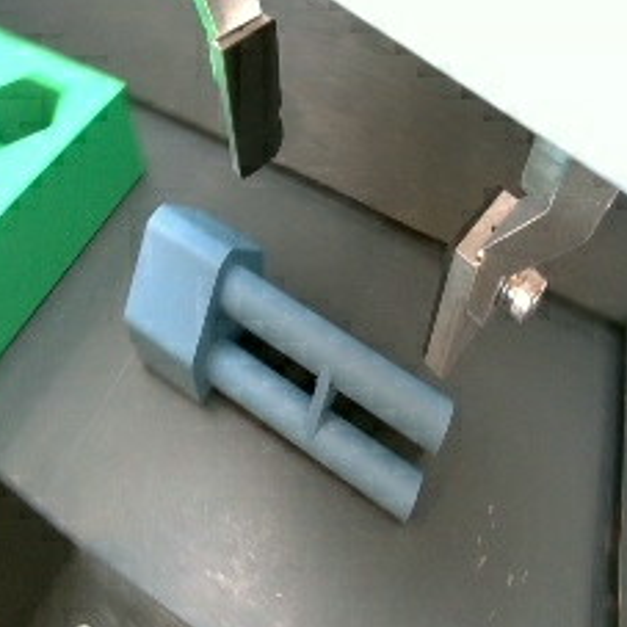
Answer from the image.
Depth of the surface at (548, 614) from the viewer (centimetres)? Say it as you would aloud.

eighteen centimetres

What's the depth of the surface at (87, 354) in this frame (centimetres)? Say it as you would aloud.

twenty-four centimetres

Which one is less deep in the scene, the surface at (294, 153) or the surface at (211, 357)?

the surface at (211, 357)

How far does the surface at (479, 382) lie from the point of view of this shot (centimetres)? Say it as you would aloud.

twenty-four centimetres

